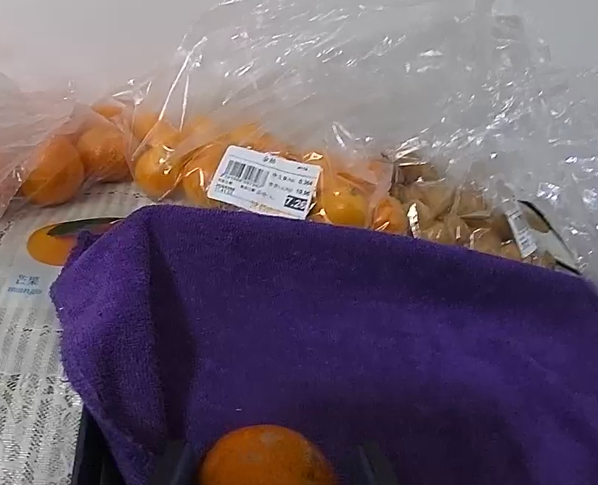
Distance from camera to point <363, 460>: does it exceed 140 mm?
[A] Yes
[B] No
[B] No
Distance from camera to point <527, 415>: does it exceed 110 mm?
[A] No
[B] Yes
[B] Yes
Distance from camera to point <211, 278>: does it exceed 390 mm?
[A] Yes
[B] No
[B] No
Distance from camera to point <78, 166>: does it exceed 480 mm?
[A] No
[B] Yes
[A] No
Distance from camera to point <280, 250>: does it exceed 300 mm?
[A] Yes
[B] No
[B] No
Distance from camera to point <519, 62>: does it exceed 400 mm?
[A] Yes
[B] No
[B] No
